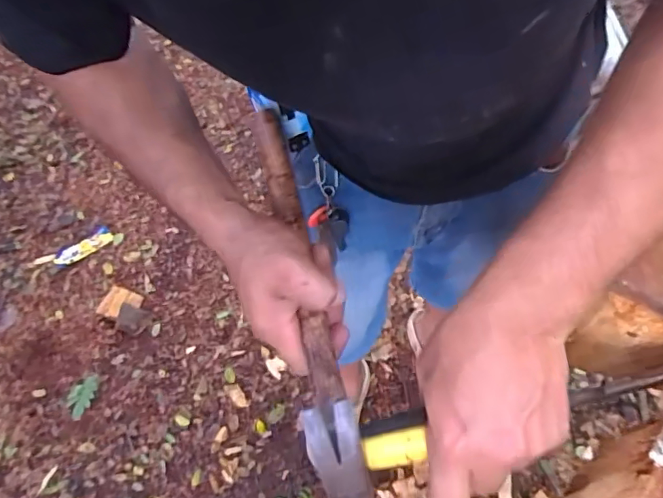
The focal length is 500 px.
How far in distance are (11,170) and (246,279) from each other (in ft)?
5.64

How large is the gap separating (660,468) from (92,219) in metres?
1.63

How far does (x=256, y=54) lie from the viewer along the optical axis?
32.6cm

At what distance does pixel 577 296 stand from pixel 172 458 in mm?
1124

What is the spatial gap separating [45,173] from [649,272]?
184.7 cm

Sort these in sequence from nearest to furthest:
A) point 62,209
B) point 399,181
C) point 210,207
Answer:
1. point 210,207
2. point 399,181
3. point 62,209

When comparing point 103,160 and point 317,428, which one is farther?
point 103,160

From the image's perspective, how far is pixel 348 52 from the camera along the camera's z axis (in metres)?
0.31

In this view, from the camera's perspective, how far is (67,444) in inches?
46.56

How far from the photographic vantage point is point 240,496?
1.12 m

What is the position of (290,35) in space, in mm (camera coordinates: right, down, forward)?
(-25, -131, 304)

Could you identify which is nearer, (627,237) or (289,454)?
(627,237)

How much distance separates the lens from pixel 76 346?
1.33 m

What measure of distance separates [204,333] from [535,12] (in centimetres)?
122.1

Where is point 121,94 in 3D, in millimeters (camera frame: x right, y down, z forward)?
(-169, -124, 399)

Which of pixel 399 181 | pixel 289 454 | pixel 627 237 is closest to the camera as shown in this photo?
pixel 627 237

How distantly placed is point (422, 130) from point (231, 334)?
106.8cm

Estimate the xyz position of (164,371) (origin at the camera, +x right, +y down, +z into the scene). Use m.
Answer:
(-0.433, 0.317, 1.286)

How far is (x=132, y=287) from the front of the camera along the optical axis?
1.43 meters

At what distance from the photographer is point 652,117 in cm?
24.6

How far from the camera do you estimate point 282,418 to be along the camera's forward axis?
1.21 m

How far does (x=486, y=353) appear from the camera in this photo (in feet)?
0.93

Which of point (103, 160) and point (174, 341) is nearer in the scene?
point (174, 341)
